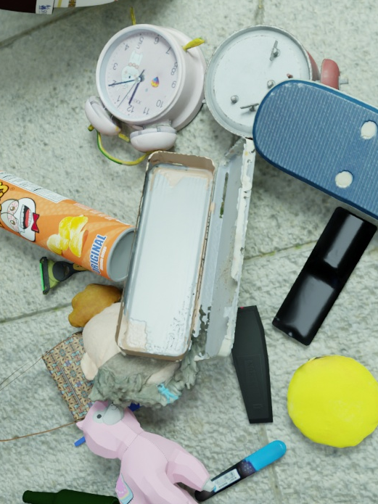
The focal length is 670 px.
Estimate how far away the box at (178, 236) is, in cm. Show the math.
Opposite edges: (198, 156), (172, 360)
Real size ≈ 20.0 cm
Size in the image = √((198 - 172)² + (360 - 156)²) = 206 px
Depth = focal length · real size / size in the image = 670 · 20.0 / 206 = 65.0 cm
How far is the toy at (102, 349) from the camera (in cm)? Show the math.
Opposite edges: (83, 347), (197, 348)
Real size ≈ 12.2 cm
Size in the image = √((197 - 83)² + (348 - 347)²) = 114 px
Depth = focal length · real size / size in the image = 670 · 12.2 / 114 = 71.7 cm
